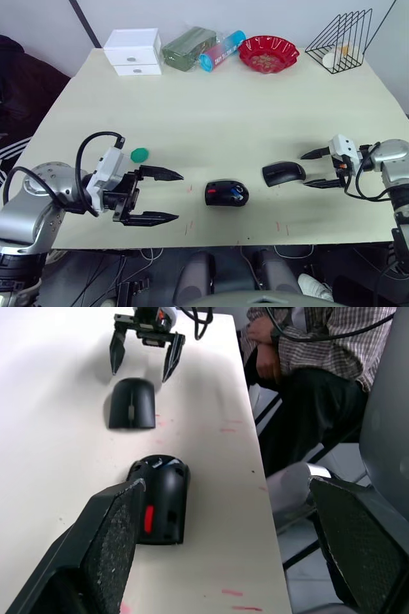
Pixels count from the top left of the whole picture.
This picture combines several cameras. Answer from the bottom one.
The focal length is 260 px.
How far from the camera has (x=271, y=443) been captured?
87.2 centimetres

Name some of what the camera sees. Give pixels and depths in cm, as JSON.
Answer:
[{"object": "person", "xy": [308, 355], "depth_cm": 76.2}]

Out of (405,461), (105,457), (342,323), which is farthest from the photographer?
(342,323)

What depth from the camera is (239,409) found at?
37.2 centimetres

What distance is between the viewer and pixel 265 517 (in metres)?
0.248

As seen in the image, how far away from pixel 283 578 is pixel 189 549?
0.080 meters

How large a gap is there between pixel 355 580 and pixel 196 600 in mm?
142

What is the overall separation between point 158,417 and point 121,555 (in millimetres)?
276

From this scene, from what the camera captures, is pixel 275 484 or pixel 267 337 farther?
pixel 267 337

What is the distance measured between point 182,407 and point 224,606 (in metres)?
0.251

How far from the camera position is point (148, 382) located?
349 mm

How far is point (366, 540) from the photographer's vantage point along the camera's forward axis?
2.75 inches

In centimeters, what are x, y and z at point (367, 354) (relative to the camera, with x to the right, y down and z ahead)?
(45.5, -29.6, 70.5)

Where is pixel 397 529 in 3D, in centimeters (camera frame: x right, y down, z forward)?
(4.8, 1.7, 6.3)

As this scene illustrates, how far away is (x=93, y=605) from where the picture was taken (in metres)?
0.061

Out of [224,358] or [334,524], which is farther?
[224,358]

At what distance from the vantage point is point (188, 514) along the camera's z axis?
239 mm

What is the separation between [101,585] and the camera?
63 mm
